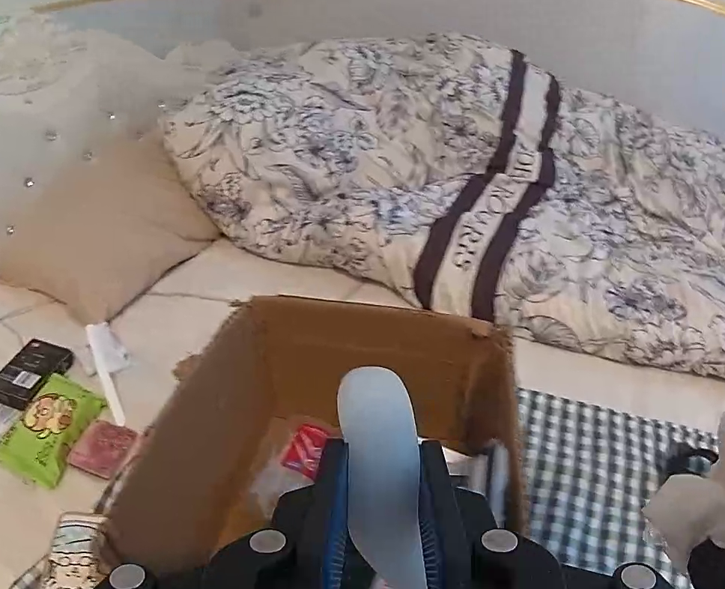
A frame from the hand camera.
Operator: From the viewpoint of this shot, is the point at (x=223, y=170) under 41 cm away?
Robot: no
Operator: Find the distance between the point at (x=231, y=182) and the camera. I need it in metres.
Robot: 0.773 m
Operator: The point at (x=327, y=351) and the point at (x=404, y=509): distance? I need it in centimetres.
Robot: 28.8 cm
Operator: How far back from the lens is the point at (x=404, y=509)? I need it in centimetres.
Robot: 11.5 cm
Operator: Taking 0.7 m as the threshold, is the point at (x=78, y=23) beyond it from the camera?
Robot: yes
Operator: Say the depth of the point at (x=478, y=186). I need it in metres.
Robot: 0.751 m
